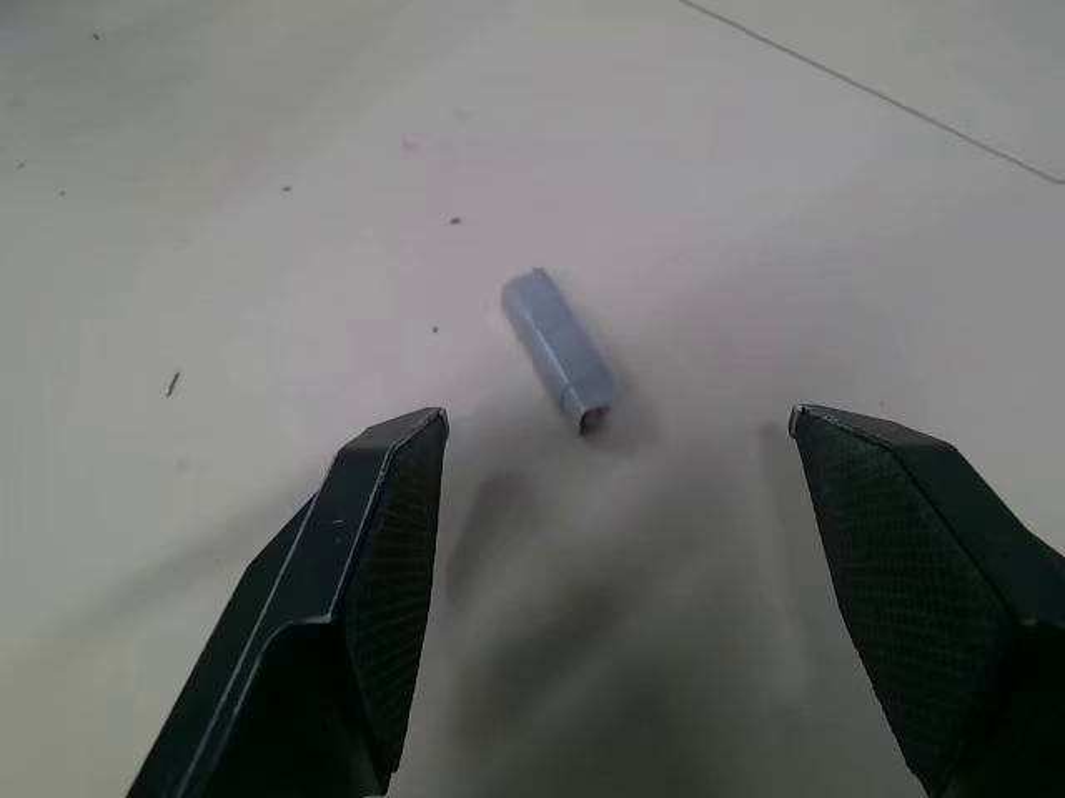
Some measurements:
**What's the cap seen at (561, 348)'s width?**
1.2 centimetres

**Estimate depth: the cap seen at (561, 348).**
12.3 centimetres

